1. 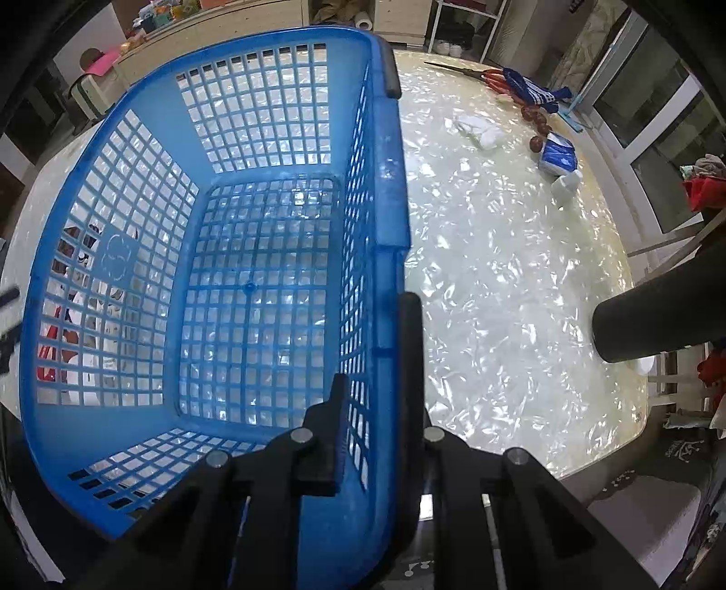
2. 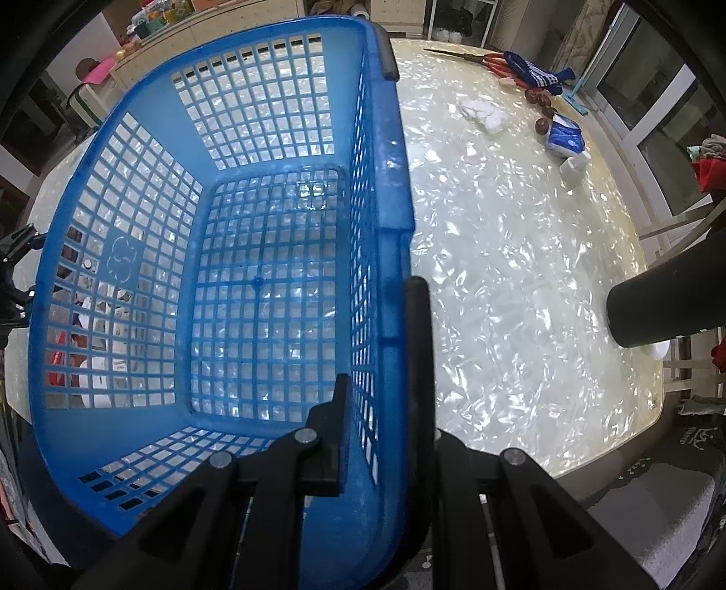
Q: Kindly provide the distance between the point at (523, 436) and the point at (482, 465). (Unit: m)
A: Approx. 0.150 m
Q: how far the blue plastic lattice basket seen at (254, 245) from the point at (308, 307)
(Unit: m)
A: Approx. 0.067 m
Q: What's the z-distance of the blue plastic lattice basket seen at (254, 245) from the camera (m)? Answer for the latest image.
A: Approx. 0.197 m
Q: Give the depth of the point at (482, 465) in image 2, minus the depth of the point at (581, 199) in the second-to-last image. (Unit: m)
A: -0.177 m
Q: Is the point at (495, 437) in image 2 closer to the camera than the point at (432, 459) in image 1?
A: Nope
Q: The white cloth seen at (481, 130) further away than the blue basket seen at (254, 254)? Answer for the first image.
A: Yep
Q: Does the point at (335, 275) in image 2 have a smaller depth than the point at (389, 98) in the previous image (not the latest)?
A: Nope
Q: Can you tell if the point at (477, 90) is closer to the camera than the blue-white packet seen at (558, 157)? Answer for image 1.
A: Nope
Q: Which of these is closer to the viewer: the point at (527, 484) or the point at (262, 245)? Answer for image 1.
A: The point at (527, 484)
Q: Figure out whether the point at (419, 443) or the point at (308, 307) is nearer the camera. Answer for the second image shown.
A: The point at (419, 443)
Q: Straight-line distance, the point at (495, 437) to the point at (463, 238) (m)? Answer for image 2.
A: Approx. 0.156 m
